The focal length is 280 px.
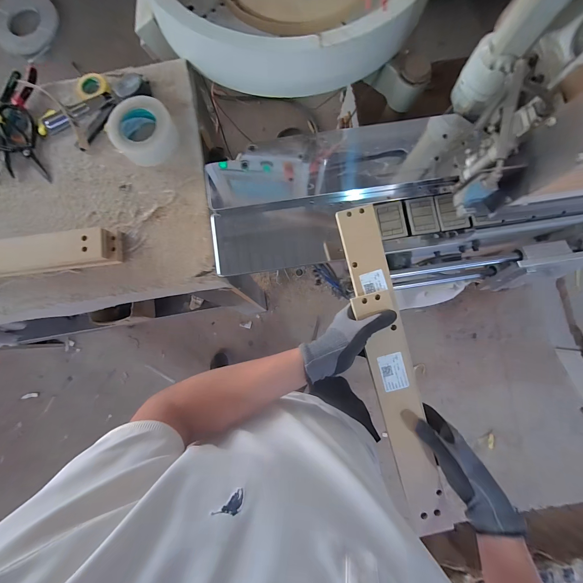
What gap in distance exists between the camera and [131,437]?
0.907ft

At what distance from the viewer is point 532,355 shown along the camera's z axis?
1.385 metres

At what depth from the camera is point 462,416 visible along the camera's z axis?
141.0 cm

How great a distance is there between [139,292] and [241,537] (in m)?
0.508

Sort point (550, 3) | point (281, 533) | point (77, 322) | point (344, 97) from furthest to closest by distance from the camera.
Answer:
point (77, 322)
point (344, 97)
point (550, 3)
point (281, 533)

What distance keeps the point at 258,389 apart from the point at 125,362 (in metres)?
1.359

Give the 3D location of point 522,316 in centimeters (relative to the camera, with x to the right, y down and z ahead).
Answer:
(115.9, 12.4, 138.8)

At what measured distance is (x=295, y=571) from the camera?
179mm

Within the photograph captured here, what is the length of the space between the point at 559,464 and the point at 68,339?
2.500 metres

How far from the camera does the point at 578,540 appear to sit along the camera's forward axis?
0.543m

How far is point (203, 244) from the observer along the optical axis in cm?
56.8

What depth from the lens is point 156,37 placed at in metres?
0.684

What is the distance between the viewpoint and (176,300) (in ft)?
3.750

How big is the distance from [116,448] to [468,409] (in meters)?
1.653

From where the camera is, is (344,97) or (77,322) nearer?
(344,97)

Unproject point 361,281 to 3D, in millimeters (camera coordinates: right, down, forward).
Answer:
(119, -18, 468)

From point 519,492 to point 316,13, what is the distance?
2.038 meters

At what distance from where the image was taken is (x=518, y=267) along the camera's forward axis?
59.5cm

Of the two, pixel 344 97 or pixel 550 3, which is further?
pixel 344 97

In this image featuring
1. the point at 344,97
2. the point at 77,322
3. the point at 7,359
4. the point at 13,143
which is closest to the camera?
the point at 13,143

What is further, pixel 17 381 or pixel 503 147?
pixel 17 381

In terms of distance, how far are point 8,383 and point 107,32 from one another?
83.48 inches

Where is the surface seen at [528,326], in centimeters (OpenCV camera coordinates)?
(118.2, 17.3, 137.9)
